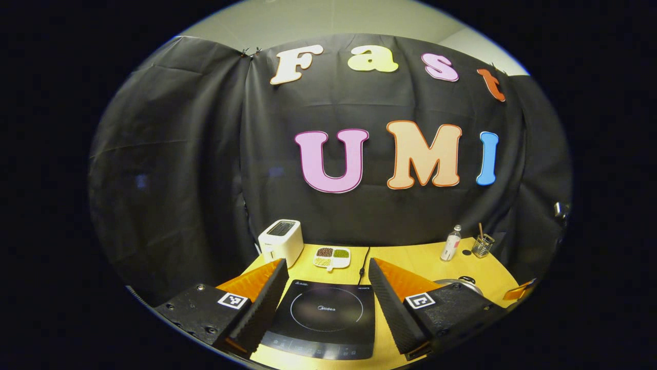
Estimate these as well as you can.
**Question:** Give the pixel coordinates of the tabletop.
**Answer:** 410,259

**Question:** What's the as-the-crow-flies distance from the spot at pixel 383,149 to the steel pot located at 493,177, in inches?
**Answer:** Steel pot not visible.

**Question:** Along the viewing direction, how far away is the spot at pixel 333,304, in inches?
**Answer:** 13.4

